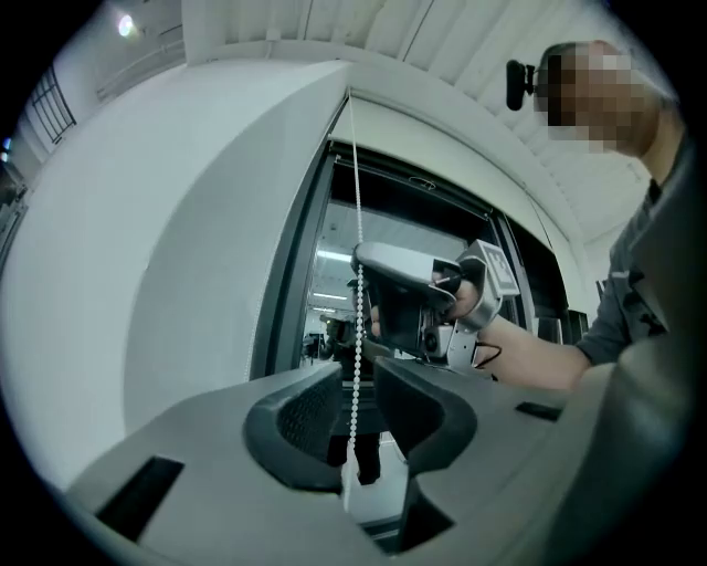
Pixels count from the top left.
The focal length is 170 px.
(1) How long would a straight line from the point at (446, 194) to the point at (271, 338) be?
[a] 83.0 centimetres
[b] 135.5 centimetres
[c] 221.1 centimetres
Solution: [a]
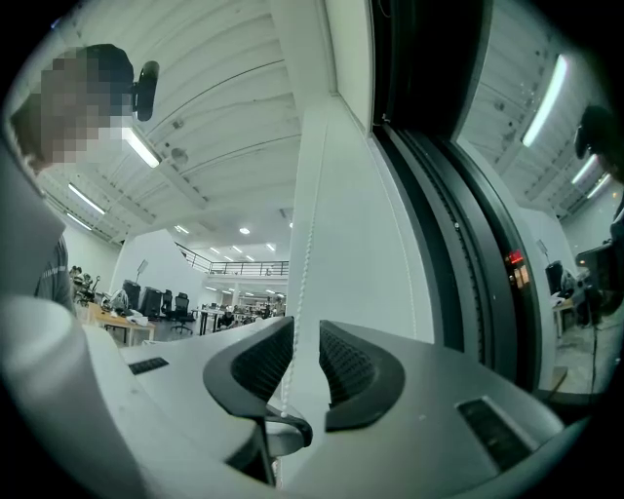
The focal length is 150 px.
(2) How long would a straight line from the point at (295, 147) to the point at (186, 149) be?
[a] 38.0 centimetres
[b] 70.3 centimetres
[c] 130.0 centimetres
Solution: [c]
